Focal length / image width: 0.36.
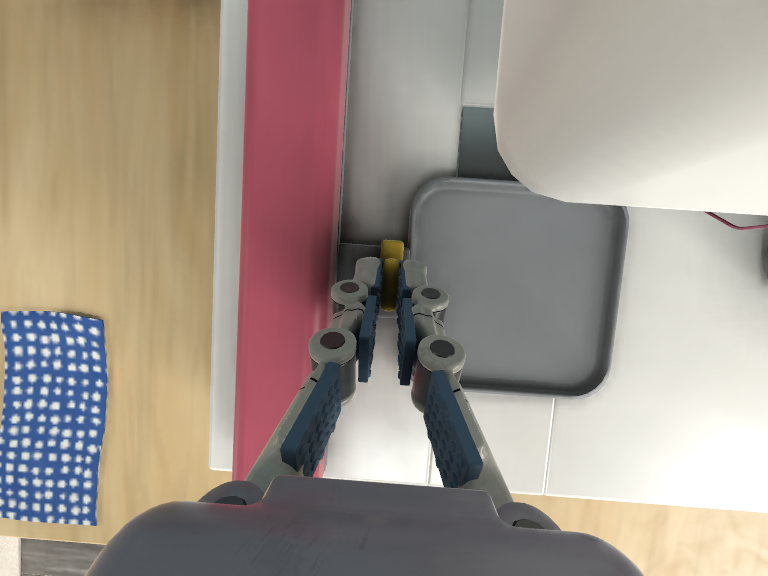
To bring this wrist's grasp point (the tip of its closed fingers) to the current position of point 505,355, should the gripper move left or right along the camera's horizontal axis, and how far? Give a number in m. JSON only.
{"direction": "right", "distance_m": 0.070}

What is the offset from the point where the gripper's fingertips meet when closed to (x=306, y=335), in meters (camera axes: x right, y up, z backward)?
(-0.039, -0.019, -0.004)

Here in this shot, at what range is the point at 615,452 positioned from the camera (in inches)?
7.42

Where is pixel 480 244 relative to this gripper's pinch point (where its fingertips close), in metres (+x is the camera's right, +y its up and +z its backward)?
(0.054, 0.030, -0.036)

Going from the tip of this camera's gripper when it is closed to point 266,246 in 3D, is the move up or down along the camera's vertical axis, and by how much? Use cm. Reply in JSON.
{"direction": "up", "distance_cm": 2.3}

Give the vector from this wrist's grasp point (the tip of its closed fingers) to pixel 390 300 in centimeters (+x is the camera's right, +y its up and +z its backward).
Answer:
(0.1, -0.2, -0.5)

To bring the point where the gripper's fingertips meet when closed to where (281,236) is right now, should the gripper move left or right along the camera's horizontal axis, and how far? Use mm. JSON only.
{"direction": "left", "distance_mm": 50}

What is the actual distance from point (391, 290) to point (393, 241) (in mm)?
30

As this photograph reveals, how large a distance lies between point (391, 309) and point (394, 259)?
0.02 metres

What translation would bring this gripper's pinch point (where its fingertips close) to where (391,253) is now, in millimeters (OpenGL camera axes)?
(2, 22, -20)

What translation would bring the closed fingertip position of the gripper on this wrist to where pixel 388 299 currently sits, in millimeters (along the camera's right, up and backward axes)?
(0, -1, -5)

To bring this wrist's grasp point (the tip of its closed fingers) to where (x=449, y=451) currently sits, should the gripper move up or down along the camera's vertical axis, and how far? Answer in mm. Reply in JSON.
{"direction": "down", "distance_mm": 37}

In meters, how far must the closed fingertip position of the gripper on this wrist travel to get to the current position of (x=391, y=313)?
0.03

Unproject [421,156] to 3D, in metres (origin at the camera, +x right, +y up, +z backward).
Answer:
(0.022, 0.077, -0.177)

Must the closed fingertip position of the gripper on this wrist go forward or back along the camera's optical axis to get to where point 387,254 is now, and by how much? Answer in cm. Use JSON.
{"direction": "forward", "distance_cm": 2.0}

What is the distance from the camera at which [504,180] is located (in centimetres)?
16.7

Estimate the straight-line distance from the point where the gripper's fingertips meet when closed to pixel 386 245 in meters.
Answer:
0.03

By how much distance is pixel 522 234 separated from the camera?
0.576 ft

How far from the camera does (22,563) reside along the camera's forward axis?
112.3 cm
